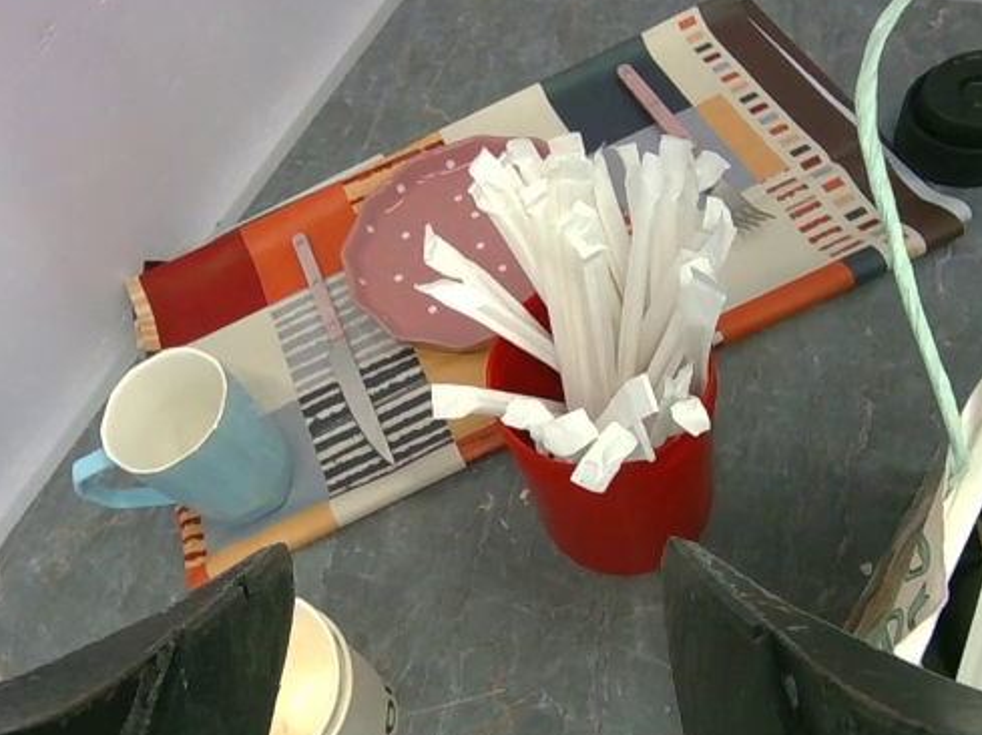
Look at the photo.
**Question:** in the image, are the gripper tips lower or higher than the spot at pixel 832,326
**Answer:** Lower.

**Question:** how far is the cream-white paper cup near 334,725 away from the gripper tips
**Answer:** About 23.5 cm.

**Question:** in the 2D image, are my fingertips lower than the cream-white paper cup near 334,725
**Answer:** No.

